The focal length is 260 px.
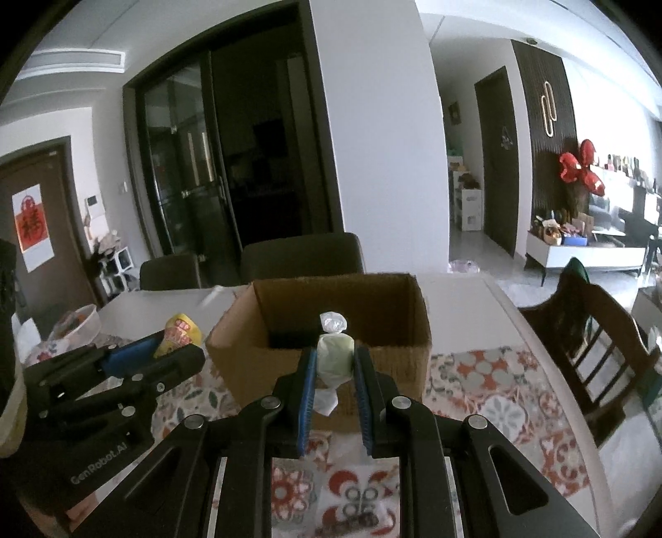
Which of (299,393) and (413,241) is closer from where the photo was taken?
(299,393)

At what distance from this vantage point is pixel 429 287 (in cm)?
58.5

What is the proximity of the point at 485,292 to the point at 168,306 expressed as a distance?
2.959 feet

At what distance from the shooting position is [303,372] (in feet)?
0.311

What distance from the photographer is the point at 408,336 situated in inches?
14.04

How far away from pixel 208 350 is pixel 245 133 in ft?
5.168

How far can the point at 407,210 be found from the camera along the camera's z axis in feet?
4.286

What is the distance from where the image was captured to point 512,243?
233.3 cm

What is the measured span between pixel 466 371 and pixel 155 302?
0.922 metres

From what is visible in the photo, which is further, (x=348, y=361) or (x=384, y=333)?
(x=384, y=333)

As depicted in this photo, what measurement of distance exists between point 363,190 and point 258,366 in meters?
1.216

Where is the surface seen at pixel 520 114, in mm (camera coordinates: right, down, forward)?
(1749, -1609, 1516)

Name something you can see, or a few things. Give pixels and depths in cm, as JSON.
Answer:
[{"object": "green sweet", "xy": [335, 359], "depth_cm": 11.6}]

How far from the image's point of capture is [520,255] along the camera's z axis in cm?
214.3

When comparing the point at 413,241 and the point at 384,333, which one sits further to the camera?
the point at 413,241

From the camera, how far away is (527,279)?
6.118 feet

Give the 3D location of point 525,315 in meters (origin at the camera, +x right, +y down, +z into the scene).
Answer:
(0.459, 0.073, 0.488)

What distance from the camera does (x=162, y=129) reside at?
1297 millimetres
